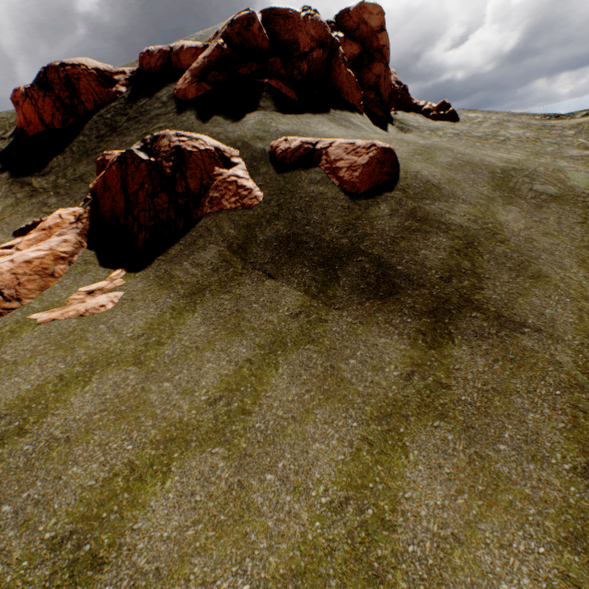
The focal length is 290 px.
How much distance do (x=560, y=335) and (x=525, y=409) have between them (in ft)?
7.74

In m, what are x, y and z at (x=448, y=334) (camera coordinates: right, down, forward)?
(3.76, 0.98, 7.19)

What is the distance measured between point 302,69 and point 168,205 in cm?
1230

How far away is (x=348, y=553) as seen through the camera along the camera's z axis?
171 inches

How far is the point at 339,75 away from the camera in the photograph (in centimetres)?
1819

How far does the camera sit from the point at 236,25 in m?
16.0

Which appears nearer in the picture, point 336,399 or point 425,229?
point 336,399

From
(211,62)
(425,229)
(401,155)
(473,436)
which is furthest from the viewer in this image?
(211,62)

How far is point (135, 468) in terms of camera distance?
525 centimetres

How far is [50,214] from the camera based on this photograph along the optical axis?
13445mm

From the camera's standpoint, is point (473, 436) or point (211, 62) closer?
point (473, 436)

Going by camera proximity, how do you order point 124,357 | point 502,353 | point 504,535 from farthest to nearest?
point 124,357 → point 502,353 → point 504,535

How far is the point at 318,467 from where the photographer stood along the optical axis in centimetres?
528

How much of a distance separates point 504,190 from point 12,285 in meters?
17.5

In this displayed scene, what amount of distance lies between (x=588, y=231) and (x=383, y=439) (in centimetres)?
1116

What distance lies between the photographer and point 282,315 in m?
8.12

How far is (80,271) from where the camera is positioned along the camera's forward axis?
403 inches

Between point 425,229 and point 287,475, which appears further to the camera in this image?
point 425,229

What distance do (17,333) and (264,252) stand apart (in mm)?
7162

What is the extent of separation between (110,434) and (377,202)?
9.60m

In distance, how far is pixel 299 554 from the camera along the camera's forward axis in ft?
14.2

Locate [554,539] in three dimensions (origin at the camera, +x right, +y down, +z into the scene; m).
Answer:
(4.00, 3.78, 4.54)

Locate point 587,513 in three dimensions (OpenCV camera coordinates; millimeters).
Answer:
(4681, 3505, 4703)
